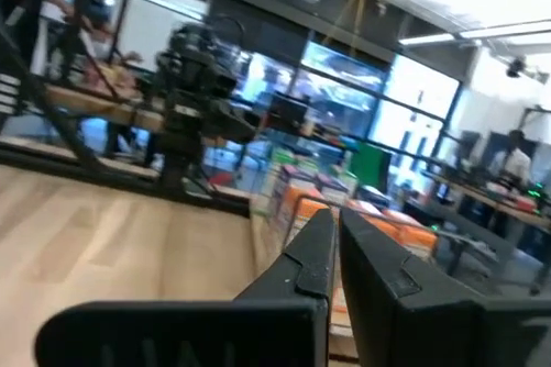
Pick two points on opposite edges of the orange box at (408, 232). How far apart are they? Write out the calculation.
Physical size ≈ 7.4 cm
Edge pixels: (383, 213), (432, 250)
Apparent size = √((432 − 383)² + (250 − 213)²) = 61 px
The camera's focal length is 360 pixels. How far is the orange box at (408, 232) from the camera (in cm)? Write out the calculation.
Depth = focal length × physical size / apparent size = 360 × 7.4 / 61 = 43.7 cm
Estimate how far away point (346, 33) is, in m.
4.250
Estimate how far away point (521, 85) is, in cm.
444.7
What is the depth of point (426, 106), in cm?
462.5
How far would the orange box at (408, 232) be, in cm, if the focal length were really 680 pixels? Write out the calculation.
Depth = focal length × physical size / apparent size = 680 × 7.4 / 61 = 82.5 cm
